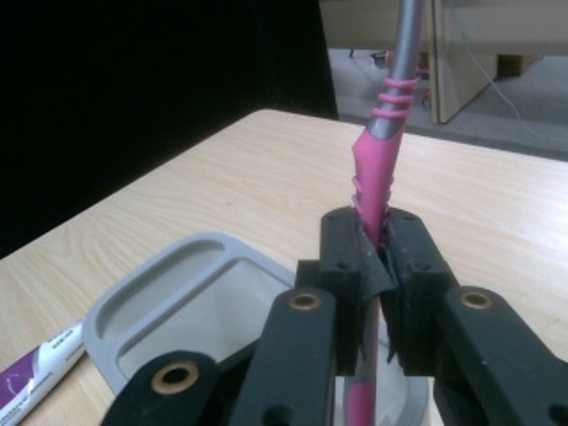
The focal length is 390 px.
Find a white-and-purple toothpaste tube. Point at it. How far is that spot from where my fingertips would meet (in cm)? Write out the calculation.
Where the fingertips would meet: pixel (361, 235), depth ≈ 11.2 cm
White-and-purple toothpaste tube: pixel (11, 394), depth ≈ 26.8 cm
Forward = object depth − fingertip depth = 26.8 − 11.2 = 15.6 cm
Right of the fingertips ≈ -23.2 cm
Down from the fingertips ≈ 12.1 cm
Straight-line distance = √(forward² + right² + down²) = √(15.6² + (-23.2)² + 12.1²) = 30.5 cm
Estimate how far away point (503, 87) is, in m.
1.84
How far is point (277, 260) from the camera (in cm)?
34.7
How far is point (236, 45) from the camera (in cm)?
100.1
